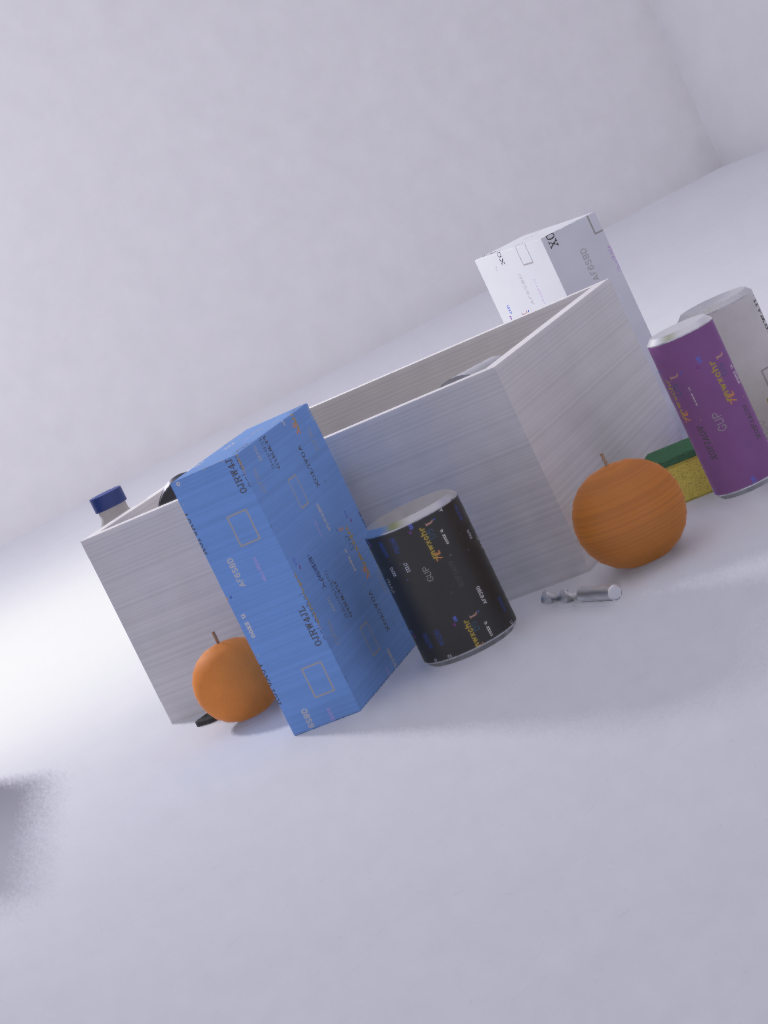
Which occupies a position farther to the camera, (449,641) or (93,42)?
(93,42)

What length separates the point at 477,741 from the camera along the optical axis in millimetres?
1424

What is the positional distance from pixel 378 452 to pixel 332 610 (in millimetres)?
164

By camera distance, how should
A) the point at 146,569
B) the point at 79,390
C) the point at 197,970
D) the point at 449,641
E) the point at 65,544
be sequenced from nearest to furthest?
the point at 197,970, the point at 449,641, the point at 146,569, the point at 65,544, the point at 79,390

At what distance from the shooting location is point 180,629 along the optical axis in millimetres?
1902

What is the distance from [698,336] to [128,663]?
2.751 ft

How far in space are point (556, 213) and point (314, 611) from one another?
11.855ft

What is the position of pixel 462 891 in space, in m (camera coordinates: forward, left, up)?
(1.158, -0.039, -0.188)

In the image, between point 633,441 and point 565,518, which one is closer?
point 565,518

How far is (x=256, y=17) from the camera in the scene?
4.860 metres

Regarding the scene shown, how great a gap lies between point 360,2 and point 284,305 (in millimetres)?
693

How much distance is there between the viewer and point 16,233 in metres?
4.575

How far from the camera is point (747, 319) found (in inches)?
74.56

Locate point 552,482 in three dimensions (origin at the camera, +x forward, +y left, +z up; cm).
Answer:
(174.6, -12.6, 2.2)

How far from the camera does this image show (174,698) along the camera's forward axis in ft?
6.315

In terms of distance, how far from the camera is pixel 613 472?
1.660 metres

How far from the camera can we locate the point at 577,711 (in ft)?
4.540
